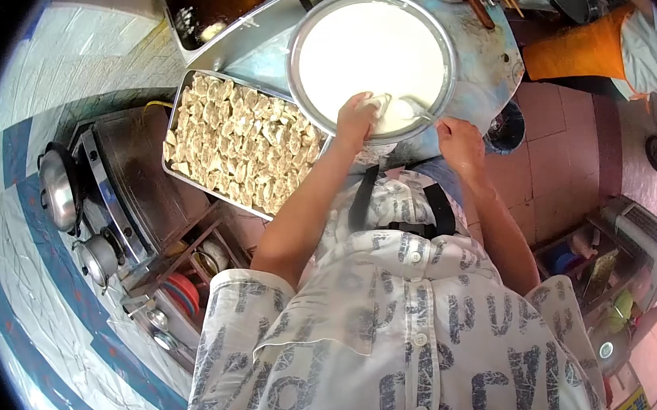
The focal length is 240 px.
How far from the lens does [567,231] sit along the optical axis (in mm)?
1203

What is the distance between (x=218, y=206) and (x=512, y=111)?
182.4 cm

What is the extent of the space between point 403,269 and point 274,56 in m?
0.58

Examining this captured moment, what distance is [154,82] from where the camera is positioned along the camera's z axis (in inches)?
27.83

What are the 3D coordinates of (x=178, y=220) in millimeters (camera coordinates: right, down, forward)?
(-792, 69, 1104)

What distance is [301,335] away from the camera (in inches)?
7.39

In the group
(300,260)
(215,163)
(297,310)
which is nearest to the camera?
(297,310)

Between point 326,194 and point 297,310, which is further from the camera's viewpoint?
point 326,194

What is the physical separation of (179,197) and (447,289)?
4.555 feet

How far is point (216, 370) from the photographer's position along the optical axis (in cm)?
18.2

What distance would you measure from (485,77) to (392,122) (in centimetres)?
32.8

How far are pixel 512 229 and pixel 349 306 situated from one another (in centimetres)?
29.8

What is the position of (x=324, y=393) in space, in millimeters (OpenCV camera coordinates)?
(-7, 161, 162)

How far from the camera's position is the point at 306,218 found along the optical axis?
371 millimetres

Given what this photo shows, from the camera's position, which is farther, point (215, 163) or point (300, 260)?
point (215, 163)

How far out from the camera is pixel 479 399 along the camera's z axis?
12.6cm

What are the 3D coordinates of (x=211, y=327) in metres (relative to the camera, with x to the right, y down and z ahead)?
(-0.144, 0.143, 0.242)

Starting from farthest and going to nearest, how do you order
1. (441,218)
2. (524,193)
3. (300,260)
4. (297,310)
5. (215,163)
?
1. (524,193)
2. (215,163)
3. (300,260)
4. (441,218)
5. (297,310)

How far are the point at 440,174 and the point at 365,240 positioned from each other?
35.7cm

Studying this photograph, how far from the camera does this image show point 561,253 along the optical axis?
1236mm

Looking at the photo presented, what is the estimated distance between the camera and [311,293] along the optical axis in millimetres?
240

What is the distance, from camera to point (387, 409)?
0.14 m
